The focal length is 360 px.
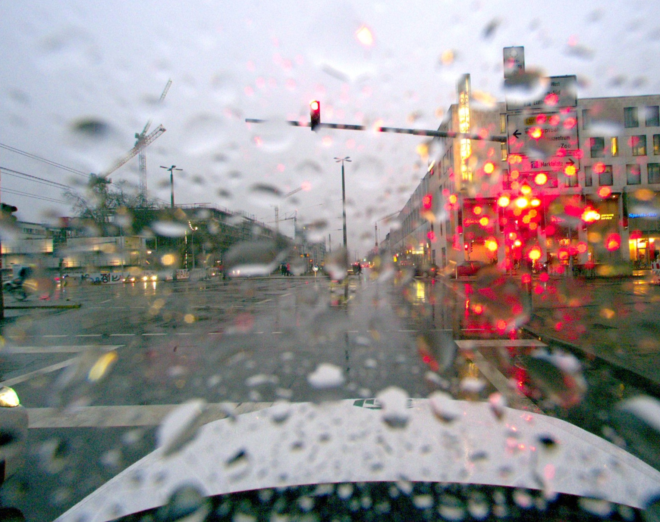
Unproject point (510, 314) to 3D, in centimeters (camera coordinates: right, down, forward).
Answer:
(509, 147, 950)

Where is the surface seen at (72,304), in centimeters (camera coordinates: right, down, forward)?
(-907, 153, 1444)

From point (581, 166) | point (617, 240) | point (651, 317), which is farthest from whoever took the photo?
point (617, 240)

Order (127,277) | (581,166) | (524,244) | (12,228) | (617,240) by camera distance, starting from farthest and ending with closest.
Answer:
(127,277), (524,244), (617,240), (12,228), (581,166)

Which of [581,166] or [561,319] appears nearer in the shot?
[561,319]

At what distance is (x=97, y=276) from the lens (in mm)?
70995

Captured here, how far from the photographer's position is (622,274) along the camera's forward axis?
21090 millimetres

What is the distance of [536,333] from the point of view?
6965mm

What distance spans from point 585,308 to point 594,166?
13.0 ft

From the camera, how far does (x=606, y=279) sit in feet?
69.7

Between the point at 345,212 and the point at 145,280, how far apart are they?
33.2m

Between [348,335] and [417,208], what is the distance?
50.1 m

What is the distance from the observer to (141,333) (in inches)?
344

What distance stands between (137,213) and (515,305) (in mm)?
87049

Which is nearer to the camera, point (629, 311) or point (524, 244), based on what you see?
point (629, 311)

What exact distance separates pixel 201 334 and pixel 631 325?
9.18 metres

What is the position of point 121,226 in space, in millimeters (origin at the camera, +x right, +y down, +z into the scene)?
(-41568, -6994, 80640)

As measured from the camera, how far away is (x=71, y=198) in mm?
12507

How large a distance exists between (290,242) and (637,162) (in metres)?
33.5

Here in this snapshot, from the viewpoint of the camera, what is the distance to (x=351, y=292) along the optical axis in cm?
1894

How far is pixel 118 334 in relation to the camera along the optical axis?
28.5ft

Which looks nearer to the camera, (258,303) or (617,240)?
(258,303)

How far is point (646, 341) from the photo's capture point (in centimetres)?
540
